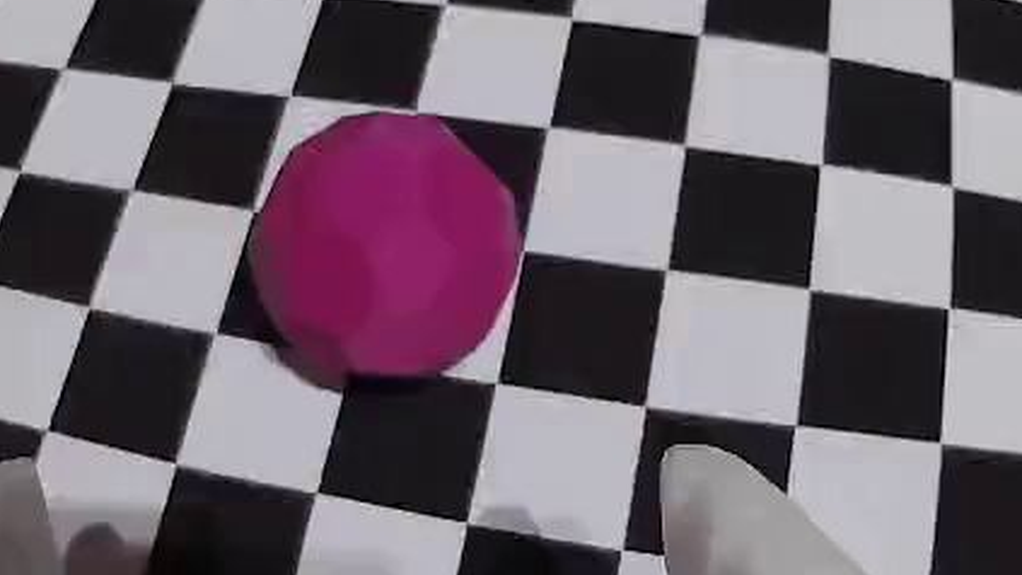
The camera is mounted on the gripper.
Let me know whether the pink ball exceeds 0.91 inches in width.

yes

What's the range from the camera to the pink ball?

6.0 inches

